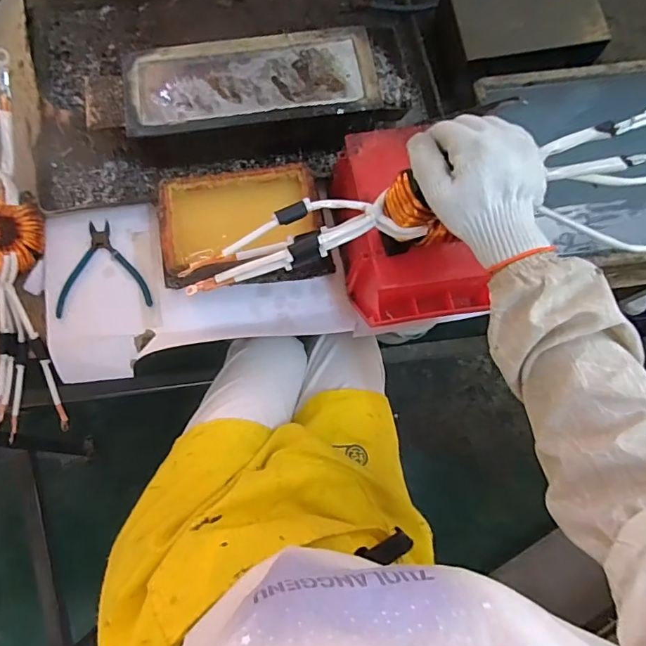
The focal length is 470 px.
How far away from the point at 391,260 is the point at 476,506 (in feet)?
3.505

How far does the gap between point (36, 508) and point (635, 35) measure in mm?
1344

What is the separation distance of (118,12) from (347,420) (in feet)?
2.464

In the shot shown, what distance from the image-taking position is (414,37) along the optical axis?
2.524ft

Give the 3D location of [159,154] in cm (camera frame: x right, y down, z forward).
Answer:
(-23.8, -24.2, 65.7)

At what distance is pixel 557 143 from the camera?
0.466 m

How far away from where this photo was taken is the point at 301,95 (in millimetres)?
633

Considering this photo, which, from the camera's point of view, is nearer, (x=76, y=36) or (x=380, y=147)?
(x=380, y=147)

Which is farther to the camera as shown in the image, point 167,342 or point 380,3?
point 380,3

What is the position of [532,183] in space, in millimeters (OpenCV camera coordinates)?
(170, -114, 413)

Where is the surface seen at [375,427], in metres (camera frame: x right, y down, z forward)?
(0.064, 0.137, 0.615)

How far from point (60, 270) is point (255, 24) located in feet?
1.661

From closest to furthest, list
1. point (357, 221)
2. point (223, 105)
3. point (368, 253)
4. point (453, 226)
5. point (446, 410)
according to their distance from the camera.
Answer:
point (453, 226), point (357, 221), point (368, 253), point (223, 105), point (446, 410)

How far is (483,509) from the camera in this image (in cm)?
135.7

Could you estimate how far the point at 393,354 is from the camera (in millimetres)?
1326

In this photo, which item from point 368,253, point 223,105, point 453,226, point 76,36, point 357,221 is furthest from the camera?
point 76,36

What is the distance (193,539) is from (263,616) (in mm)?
205

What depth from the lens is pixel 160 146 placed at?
0.652 m

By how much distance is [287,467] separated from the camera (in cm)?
52.1

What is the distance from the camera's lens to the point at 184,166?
67.5 centimetres

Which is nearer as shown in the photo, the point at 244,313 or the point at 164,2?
the point at 244,313

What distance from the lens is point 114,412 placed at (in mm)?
1252

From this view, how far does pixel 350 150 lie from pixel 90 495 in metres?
1.139
